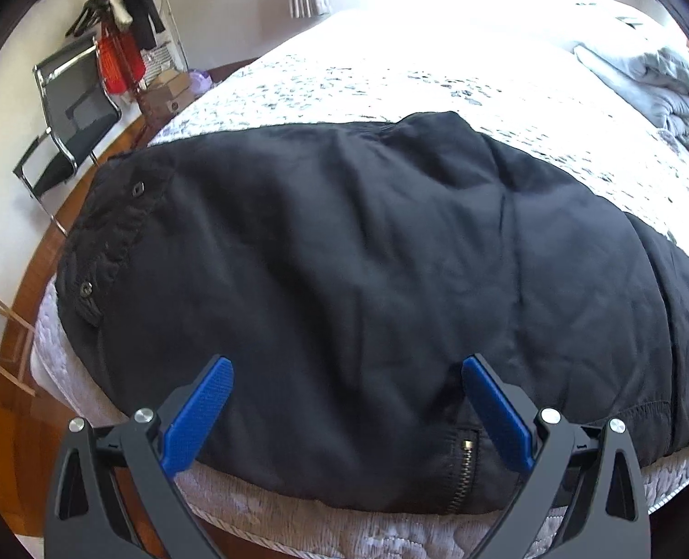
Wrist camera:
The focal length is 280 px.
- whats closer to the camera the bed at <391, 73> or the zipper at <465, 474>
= zipper
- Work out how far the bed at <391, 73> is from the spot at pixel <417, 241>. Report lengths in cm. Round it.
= 42
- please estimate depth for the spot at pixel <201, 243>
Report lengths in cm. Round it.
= 14
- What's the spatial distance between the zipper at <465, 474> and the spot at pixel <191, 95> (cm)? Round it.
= 256
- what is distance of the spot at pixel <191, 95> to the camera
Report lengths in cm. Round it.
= 165
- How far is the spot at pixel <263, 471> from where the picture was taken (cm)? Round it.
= 10
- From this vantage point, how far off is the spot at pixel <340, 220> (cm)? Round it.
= 14
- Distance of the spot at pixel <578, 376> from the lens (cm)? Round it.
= 10
